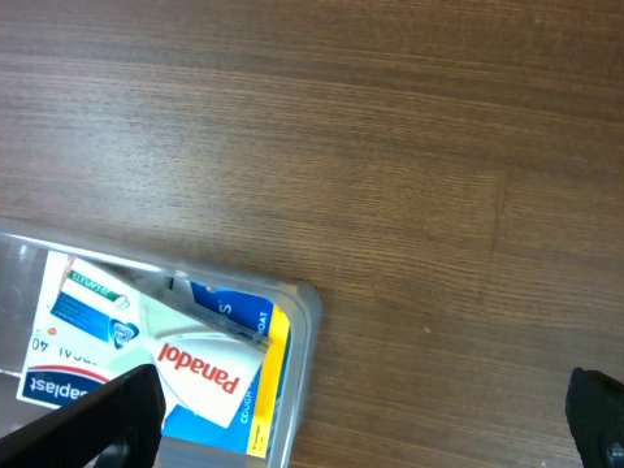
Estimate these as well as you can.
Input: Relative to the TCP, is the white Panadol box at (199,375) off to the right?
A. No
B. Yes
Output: A. No
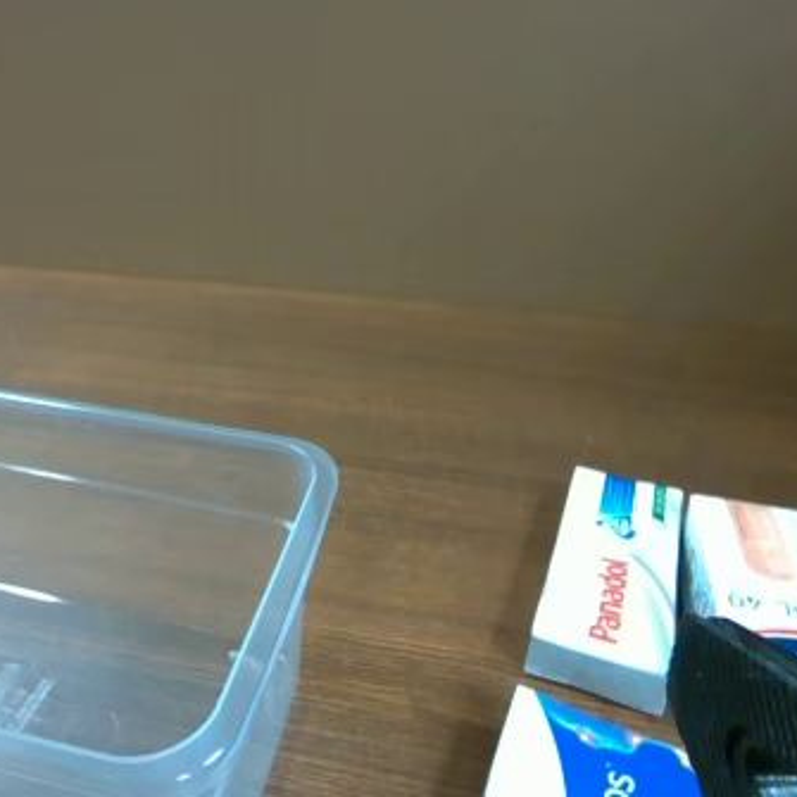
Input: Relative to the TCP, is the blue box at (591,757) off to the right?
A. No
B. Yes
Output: B. Yes
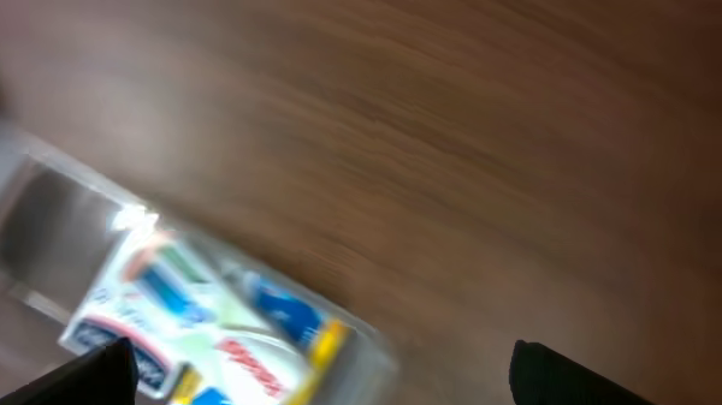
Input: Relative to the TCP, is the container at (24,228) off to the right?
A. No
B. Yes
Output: A. No
